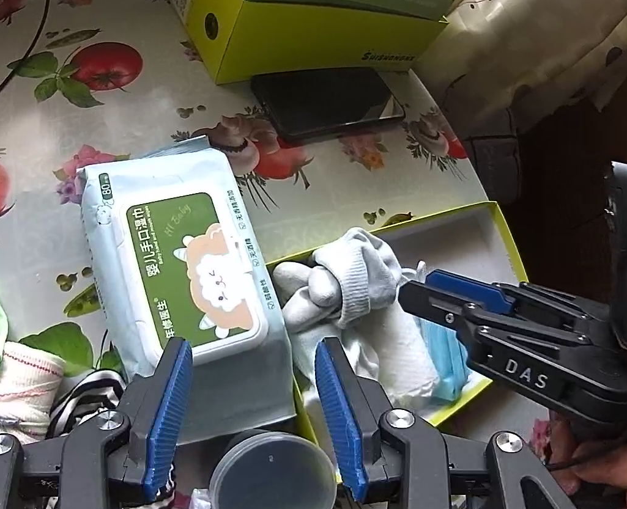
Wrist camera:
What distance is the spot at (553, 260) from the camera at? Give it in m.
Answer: 0.929 m
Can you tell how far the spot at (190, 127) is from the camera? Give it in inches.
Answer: 11.2 in
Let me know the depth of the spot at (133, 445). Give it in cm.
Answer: 6.8 cm
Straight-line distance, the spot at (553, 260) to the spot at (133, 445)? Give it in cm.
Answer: 113.5 cm
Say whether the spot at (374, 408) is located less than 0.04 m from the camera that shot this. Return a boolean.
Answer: false
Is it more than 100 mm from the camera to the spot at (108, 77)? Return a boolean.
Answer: true
